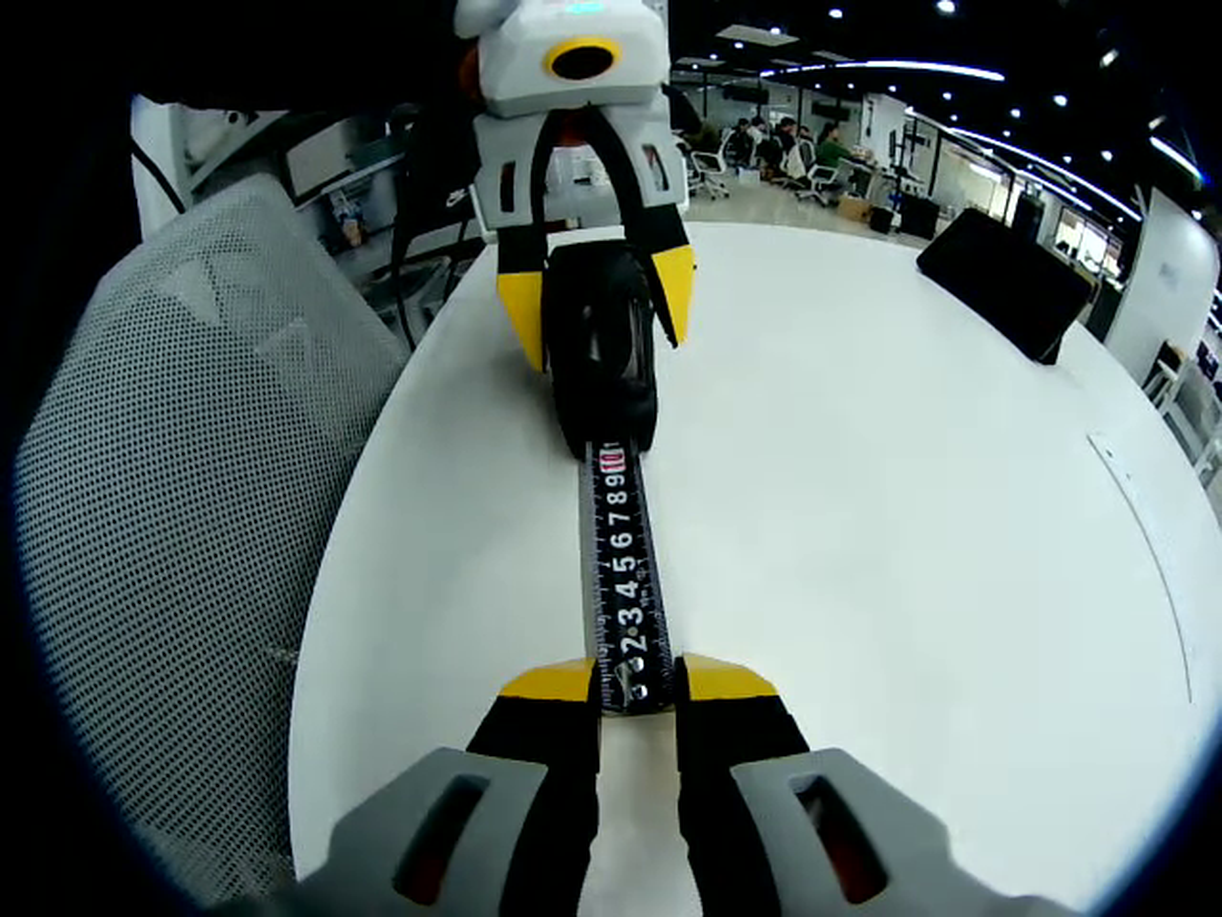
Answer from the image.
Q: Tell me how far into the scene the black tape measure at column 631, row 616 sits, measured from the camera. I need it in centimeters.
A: Roughly 12.4 cm.
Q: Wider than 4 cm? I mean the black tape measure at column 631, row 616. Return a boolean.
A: False
